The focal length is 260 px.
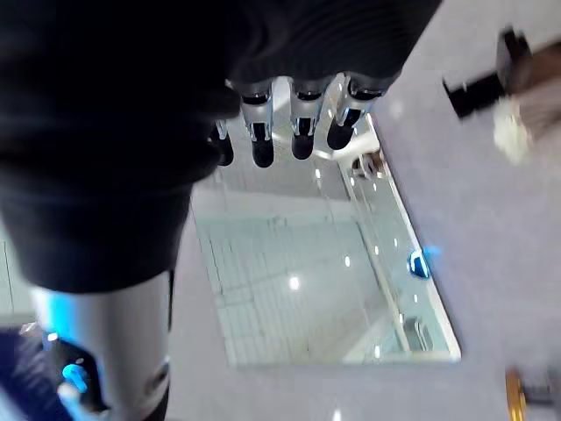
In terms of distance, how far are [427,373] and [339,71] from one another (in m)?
0.559

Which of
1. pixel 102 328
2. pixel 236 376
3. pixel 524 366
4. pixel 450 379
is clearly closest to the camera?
pixel 102 328

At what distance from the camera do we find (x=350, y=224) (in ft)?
1.821

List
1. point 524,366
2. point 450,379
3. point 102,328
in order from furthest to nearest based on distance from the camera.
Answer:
1. point 450,379
2. point 524,366
3. point 102,328

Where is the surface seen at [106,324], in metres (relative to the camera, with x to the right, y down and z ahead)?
(-0.041, 0.026, 0.066)

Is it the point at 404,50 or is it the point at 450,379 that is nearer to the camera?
the point at 404,50

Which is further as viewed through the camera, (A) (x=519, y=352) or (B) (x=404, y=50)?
(A) (x=519, y=352)

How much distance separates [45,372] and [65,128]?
173 mm

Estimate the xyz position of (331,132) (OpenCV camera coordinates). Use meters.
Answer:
(0.039, -0.058, 0.172)

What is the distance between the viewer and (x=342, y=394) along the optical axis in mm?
552

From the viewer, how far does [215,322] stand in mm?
718

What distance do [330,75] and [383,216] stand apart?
0.487m

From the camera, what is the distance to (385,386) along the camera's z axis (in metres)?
0.503

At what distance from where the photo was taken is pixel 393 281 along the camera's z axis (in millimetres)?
502

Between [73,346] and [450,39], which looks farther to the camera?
[450,39]

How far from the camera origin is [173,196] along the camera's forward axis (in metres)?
0.062

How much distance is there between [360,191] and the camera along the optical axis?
0.547m

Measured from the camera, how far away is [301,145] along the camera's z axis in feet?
0.616

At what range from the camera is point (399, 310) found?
0.494m

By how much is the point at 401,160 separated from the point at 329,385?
48.9 centimetres

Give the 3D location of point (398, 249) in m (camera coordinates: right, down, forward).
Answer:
(0.238, 0.053, 0.498)

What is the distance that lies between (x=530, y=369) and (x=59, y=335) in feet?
1.903

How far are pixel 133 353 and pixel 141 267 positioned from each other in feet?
0.094
